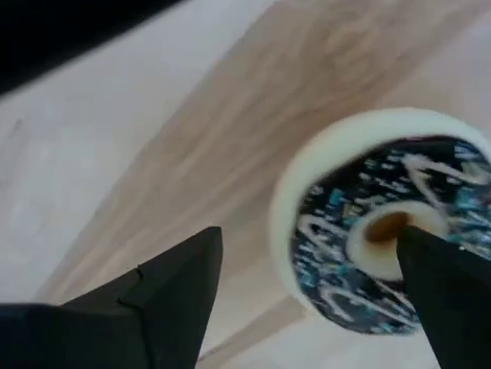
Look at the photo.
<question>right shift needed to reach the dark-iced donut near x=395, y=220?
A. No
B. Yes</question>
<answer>B</answer>
